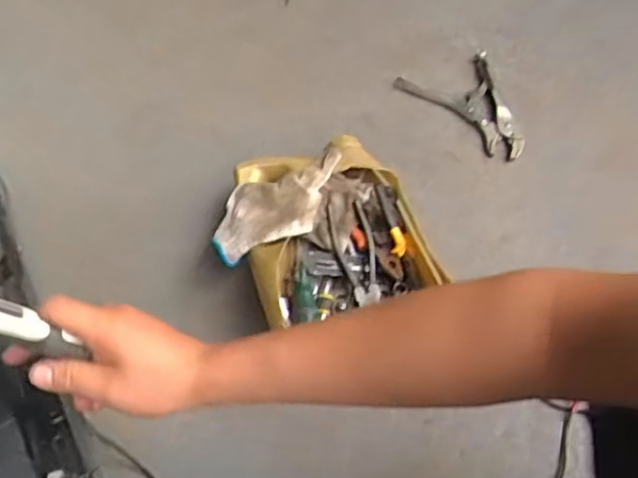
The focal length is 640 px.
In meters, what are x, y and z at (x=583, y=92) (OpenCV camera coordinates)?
(0.443, -0.246, 1.081)

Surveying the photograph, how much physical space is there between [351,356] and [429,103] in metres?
0.68

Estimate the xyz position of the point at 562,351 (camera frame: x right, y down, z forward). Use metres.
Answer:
(0.142, 0.066, 0.374)

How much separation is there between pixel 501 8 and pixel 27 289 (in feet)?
3.02

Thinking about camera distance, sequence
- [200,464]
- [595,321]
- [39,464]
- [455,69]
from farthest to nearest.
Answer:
[455,69] > [200,464] > [39,464] > [595,321]

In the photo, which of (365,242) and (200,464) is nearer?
(200,464)

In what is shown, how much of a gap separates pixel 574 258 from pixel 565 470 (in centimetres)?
30.2

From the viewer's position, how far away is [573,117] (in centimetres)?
103.8

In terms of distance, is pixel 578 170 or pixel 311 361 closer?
pixel 311 361

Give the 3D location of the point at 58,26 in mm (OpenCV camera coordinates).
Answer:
(-444, -362, 1100)

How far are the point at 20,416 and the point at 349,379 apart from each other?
25.8 cm

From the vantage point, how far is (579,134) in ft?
3.30

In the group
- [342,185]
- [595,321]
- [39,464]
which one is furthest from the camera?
[342,185]

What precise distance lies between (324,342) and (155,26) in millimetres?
852

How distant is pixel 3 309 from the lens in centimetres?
40.3

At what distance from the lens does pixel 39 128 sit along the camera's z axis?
0.94 meters

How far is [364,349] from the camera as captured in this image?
407 millimetres

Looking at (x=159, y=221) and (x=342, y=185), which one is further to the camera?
(x=159, y=221)

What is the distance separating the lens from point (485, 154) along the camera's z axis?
95.3cm

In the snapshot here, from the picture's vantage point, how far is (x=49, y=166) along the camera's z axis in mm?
935

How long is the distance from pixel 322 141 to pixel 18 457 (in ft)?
2.03

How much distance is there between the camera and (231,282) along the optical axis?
82.8cm

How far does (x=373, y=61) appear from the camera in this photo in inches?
41.75
